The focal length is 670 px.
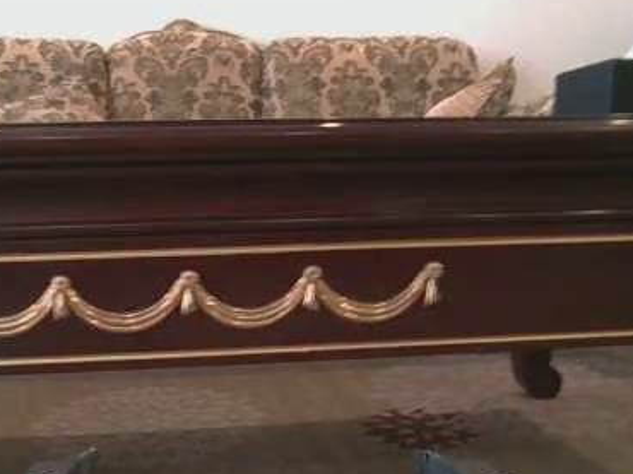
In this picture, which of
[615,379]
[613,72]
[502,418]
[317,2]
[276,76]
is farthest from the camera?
[317,2]

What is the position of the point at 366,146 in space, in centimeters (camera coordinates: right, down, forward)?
(3.9, -7.2, 56.4)

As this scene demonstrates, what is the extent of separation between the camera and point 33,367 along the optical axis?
0.549m

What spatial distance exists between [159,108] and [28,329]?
71.22 inches

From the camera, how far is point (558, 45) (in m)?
2.890

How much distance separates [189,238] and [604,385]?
1.274 meters

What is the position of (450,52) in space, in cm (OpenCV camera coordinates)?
(45.5, -63.2, 248.1)

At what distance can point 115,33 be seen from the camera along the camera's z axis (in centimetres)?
251.5

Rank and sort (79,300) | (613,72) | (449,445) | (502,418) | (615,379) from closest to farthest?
(79,300), (613,72), (449,445), (502,418), (615,379)

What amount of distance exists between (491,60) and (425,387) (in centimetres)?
171.8

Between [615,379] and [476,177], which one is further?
[615,379]

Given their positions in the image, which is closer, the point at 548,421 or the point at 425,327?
the point at 425,327

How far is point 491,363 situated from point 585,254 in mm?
1130

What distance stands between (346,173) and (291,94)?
5.999 feet

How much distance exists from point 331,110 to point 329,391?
1.153 metres

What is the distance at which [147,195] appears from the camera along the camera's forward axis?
0.550m

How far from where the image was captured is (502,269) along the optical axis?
634 millimetres

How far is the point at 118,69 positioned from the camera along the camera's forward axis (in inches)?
89.47

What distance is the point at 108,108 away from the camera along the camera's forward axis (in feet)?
7.371

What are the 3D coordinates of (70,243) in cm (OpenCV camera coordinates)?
(-20.7, 0.5, 55.0)

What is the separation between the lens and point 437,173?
59.6cm

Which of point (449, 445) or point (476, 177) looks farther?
point (449, 445)

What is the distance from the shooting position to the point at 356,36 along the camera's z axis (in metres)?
2.713
